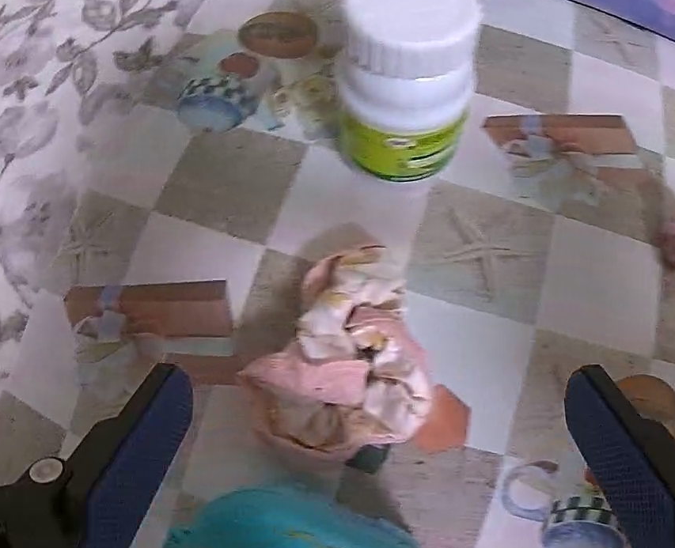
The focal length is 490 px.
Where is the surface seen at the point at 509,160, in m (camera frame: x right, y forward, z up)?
(0.091, 0.240, 0.060)

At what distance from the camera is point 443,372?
0.210m

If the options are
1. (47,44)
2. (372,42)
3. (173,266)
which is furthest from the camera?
(47,44)

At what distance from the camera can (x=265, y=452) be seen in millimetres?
203

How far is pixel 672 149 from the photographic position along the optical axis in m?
0.236

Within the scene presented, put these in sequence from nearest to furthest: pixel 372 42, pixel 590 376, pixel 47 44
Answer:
1. pixel 590 376
2. pixel 372 42
3. pixel 47 44

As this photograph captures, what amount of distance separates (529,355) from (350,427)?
8.9cm

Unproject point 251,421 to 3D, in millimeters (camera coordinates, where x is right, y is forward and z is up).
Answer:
(-39, 208, -66)

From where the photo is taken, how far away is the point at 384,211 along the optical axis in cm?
23.5

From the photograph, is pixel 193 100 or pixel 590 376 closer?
pixel 590 376

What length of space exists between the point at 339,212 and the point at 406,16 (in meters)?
0.109

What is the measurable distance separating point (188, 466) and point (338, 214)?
5.51 inches

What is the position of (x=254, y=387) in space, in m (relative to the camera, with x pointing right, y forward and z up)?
(-0.035, 0.195, -0.047)

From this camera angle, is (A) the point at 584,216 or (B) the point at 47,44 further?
(B) the point at 47,44

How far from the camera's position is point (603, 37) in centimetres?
26.5

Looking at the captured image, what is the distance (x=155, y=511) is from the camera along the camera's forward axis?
0.644 ft

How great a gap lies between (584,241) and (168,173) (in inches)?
8.75

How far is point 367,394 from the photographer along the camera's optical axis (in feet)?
0.650

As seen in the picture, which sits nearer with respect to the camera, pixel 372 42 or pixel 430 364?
pixel 372 42

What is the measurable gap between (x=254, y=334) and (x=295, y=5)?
0.215 m

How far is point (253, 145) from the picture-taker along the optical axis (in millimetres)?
252

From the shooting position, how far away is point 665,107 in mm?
246

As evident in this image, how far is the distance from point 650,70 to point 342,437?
296mm
